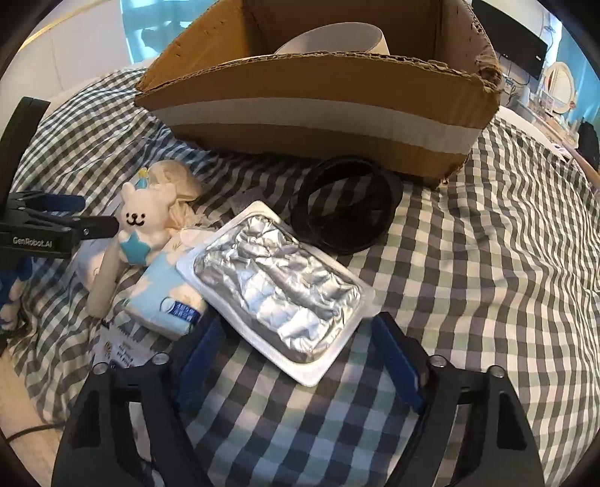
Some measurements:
- Compute the depth of point 161,366 in camera coordinates.
- 6.4 centimeters
- Depth of point 341,438 from the viewer?
- 7.9 centimeters
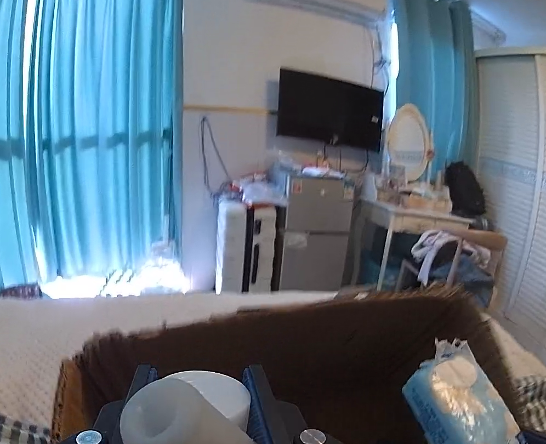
- Compute the depth of point 22,318 in camera coordinates.
- 35.9 centimeters
- Depth of point 12,313 from the viewer?
- 36.4 centimeters
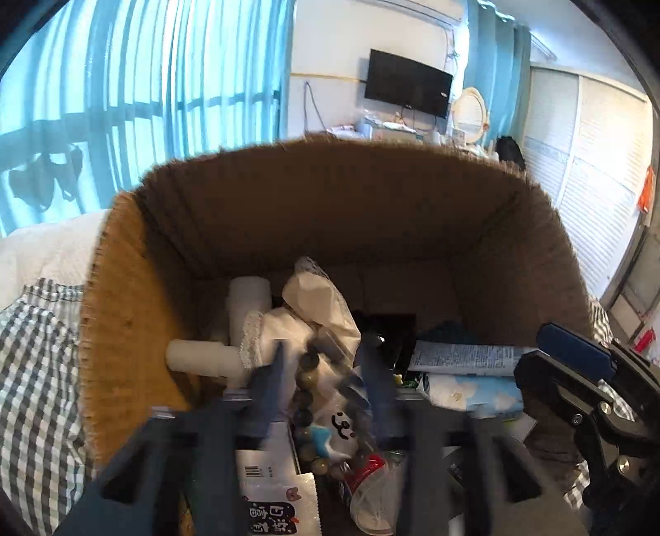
- Compute the depth of point 227,163 in camera coordinates.
- 11.5 centimeters
- Depth of point 220,230 from the viewer?
- 15.9 centimeters
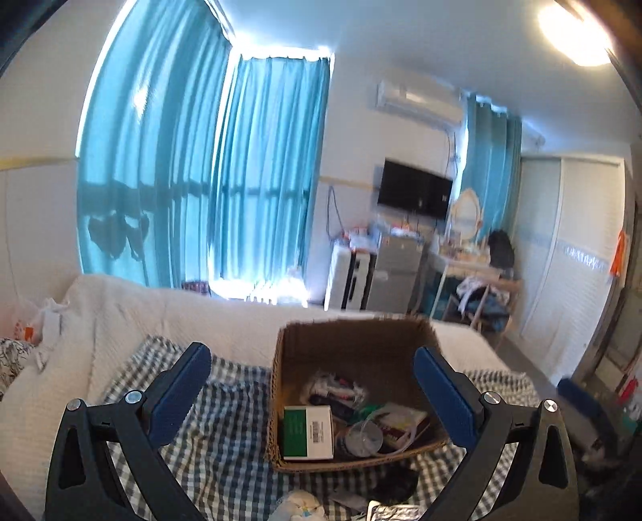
- Compute the depth of point 451,402 in camera coordinates.
- 7.3 centimeters
- Depth of point 301,155 from the viewer?
- 206.2 centimeters
